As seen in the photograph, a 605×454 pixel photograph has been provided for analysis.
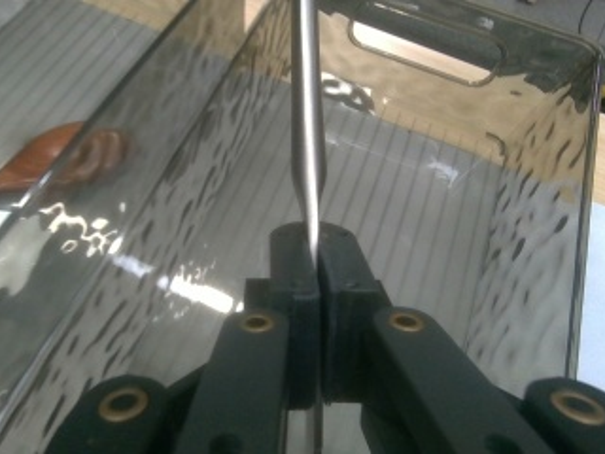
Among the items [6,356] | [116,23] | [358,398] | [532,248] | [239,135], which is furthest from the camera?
[116,23]

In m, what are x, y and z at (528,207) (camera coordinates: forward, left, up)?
(0.207, -0.109, 0.010)

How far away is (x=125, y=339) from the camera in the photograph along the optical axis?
0.554ft

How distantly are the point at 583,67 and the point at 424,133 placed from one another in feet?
0.271

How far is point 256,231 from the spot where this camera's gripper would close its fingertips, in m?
0.113

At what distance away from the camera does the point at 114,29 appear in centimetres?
26.4

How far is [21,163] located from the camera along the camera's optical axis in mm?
204

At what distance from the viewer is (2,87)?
0.235 meters

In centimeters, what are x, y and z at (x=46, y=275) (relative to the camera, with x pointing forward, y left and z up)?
(16.1, 10.5, -2.0)

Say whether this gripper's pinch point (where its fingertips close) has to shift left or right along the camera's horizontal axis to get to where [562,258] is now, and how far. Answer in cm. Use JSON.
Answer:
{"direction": "right", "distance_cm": 9.9}

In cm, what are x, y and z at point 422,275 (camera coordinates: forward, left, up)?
(22.4, -6.3, -2.6)

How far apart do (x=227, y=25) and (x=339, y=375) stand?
8.35 inches

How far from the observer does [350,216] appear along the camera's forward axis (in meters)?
0.233

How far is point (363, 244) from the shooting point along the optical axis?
0.227 meters

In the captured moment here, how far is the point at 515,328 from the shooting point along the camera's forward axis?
0.177 metres

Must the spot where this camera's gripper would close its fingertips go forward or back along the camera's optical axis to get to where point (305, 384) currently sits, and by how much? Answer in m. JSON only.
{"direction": "back", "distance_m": 0.036}

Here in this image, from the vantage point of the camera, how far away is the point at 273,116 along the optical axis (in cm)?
25.4

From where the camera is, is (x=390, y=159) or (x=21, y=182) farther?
(x=390, y=159)

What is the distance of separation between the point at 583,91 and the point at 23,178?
27.7cm

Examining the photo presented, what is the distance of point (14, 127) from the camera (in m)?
0.226

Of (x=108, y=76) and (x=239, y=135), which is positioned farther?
(x=108, y=76)

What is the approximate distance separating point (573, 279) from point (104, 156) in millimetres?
186

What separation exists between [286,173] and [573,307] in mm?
150

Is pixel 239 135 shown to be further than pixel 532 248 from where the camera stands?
Yes

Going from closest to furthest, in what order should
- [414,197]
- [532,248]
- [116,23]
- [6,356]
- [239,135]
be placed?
[6,356]
[532,248]
[239,135]
[414,197]
[116,23]

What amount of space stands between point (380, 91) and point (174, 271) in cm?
16.9

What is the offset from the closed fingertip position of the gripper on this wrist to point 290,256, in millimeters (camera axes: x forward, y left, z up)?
(-23, 3, 0)
